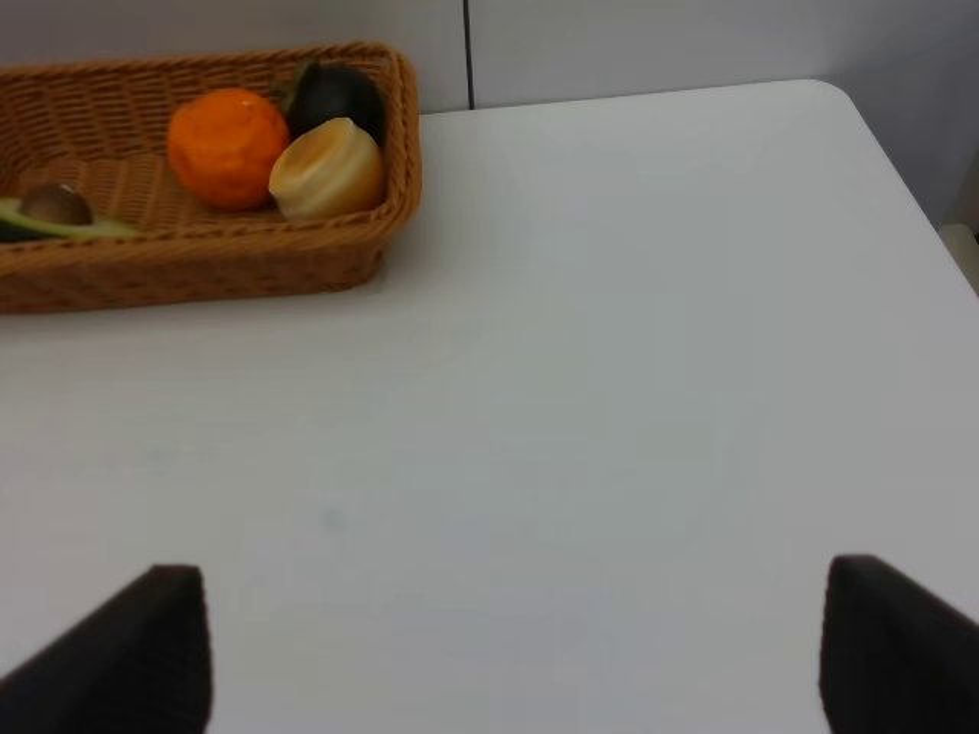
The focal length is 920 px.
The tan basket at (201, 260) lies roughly 40.5 centimetres from the fingertips.
